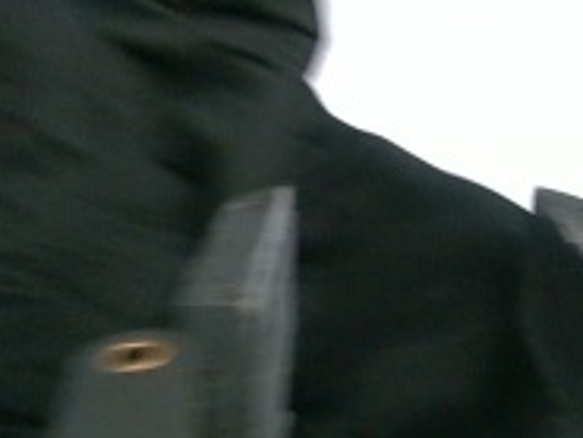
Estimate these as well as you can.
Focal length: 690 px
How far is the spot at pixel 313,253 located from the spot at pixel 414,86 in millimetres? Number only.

93

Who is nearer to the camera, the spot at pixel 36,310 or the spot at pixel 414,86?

spot at pixel 36,310

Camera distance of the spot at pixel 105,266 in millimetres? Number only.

178

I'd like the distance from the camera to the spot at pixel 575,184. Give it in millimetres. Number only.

264

